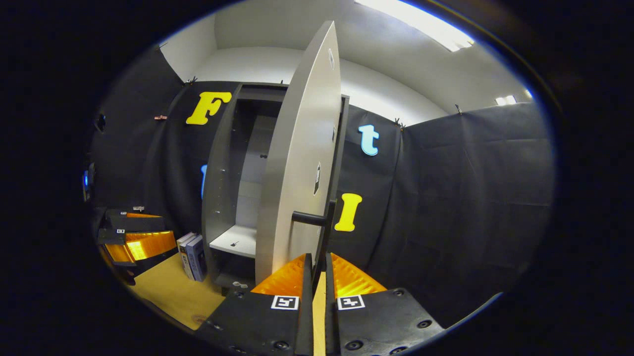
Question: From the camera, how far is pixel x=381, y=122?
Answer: 1197 mm

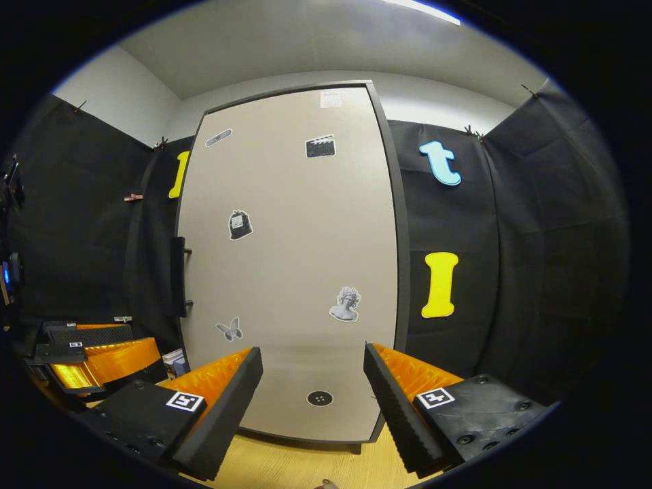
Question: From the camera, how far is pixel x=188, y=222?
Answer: 378 mm

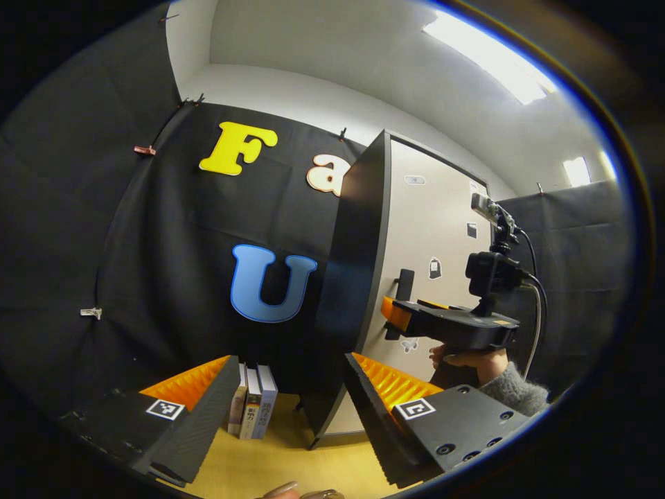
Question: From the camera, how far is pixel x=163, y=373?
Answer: 562 mm

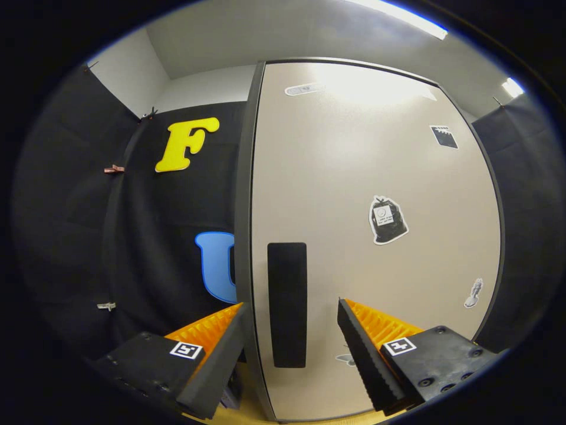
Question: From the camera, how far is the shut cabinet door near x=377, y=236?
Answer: 167 mm

